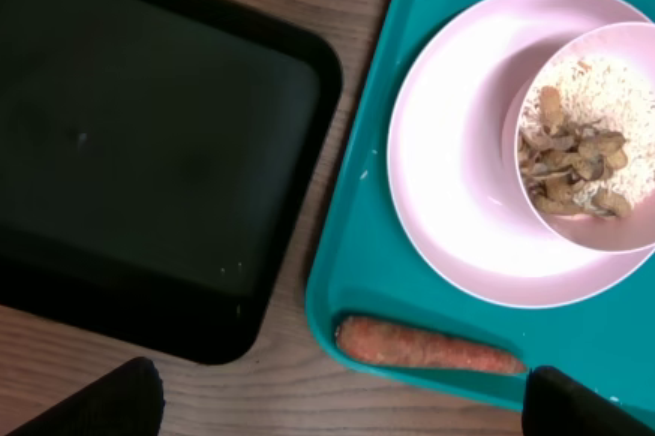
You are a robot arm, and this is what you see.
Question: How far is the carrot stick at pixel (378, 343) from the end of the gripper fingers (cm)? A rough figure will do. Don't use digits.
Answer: twenty centimetres

